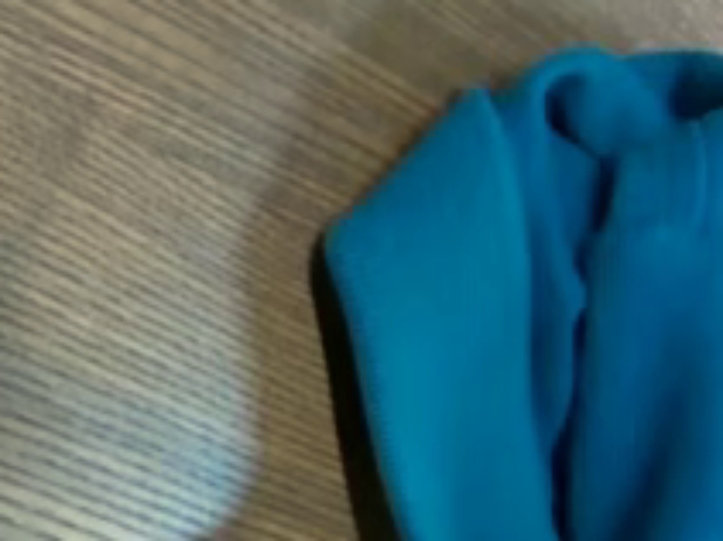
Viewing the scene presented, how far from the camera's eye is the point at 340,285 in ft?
0.682

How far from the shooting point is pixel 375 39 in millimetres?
227

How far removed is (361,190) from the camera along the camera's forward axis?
8.91 inches

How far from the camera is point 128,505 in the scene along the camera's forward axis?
0.191m

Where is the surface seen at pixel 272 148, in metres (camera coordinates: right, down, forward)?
(-0.017, -0.023, 0.210)

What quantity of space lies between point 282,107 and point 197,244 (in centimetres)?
3.2

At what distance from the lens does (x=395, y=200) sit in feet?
0.697

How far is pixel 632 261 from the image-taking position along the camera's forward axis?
0.735 feet

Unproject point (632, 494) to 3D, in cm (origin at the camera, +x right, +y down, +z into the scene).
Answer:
(4.9, 4.2, 22.5)

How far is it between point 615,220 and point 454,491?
2.37 inches

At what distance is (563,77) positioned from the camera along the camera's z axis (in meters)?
0.231

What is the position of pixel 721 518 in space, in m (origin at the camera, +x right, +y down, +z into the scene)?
(0.063, 0.045, 0.221)

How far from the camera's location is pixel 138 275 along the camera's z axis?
19.0 cm

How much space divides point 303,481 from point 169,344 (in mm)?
43

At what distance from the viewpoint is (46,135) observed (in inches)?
6.93

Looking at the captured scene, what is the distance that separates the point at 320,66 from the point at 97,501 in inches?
3.63
